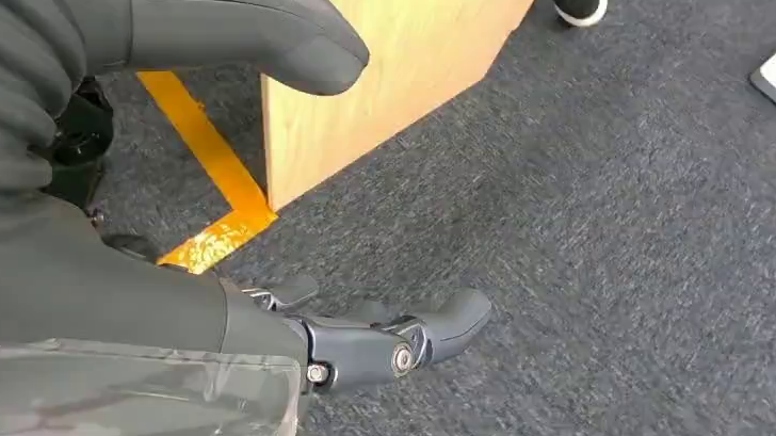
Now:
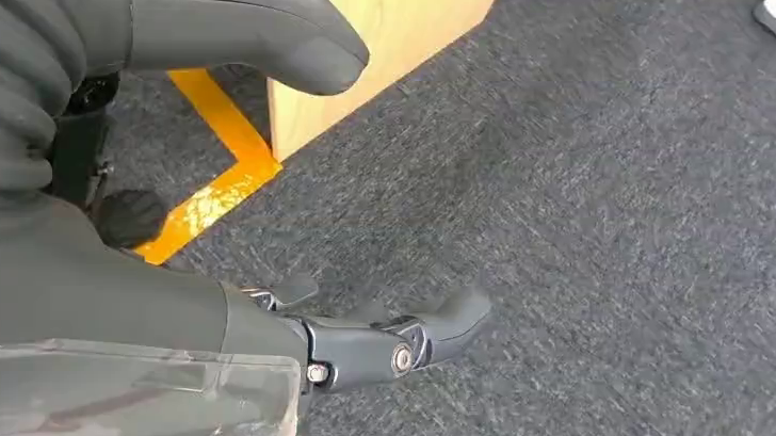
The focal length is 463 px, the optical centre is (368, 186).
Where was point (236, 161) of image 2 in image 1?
[231, 209]
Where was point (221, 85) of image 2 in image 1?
[221, 133]
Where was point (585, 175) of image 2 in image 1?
[584, 235]
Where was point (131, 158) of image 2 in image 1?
[125, 202]
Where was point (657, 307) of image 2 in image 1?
[658, 377]
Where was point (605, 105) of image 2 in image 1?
[604, 164]
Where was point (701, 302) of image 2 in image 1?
[705, 373]
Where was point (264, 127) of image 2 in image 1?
[261, 177]
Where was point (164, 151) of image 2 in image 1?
[160, 197]
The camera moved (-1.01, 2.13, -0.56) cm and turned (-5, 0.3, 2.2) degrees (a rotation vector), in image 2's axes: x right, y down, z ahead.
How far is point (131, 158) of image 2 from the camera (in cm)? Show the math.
Match in image 1: (125, 202)
Lens distortion: small
With the camera's turn undone = (125, 202) rotated by (5, -0.3, -2.2) degrees = (122, 171)
Shift in y = 171 − 158 = 13 px
Pixels from centre = 171 − 186 = -15 px
Depth = (focal length × move down − pixels from centre × move ahead) ÷ shift = (463 × 2.13 − (-15) × (-0.56)) ÷ 13 = (986.19 − 8.4) ÷ 13 = 977.79 ÷ 13 = 75.2 cm
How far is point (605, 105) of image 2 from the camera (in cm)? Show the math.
Match in image 1: (604, 164)
Lens distortion: small
With the camera's turn undone = (604, 164) rotated by (5, -0.3, -2.2) degrees = (601, 114)
Shift in y = 114 − 105 = 9 px, too small to triangulate
Depth ≈ 93.2 cm
